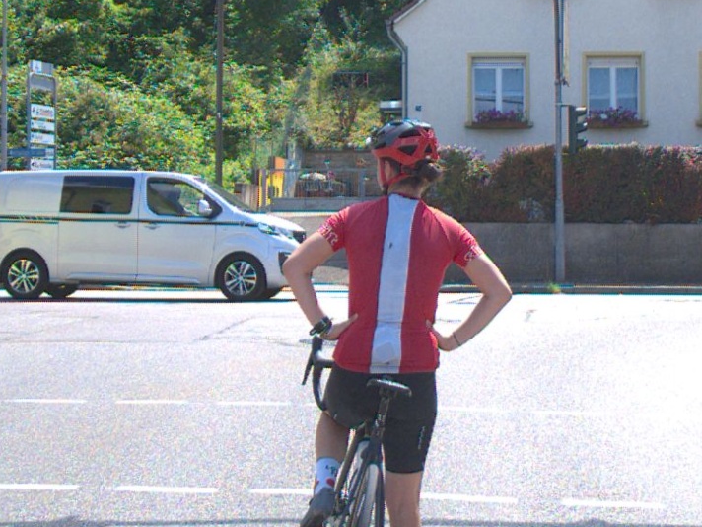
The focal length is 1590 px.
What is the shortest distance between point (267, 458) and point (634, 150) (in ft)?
72.1

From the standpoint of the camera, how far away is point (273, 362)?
14137mm

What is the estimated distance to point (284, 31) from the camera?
56342mm

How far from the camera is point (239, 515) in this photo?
7514mm

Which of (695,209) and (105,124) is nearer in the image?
(695,209)

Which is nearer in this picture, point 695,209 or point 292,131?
point 695,209

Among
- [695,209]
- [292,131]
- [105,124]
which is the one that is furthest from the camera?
[292,131]

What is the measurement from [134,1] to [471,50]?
66.3 feet

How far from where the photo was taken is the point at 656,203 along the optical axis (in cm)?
3015

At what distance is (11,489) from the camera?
8280 millimetres

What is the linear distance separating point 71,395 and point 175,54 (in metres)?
39.0

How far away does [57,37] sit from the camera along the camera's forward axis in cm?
4443

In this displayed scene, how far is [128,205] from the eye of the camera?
23.6 meters

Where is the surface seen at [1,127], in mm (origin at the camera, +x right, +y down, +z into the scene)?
(-7560, -2801, 34485)

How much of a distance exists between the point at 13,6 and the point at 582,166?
52.2ft

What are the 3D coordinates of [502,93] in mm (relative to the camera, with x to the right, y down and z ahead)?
(3425, -3665, 35818)

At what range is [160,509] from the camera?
7700 mm

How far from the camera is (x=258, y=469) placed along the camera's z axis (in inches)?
344

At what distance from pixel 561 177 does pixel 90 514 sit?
23.0 meters

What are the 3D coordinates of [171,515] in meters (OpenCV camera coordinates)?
(-0.84, 1.12, 7.54)

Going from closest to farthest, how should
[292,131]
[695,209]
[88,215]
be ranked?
[88,215], [695,209], [292,131]

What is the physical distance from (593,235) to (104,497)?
22989 mm
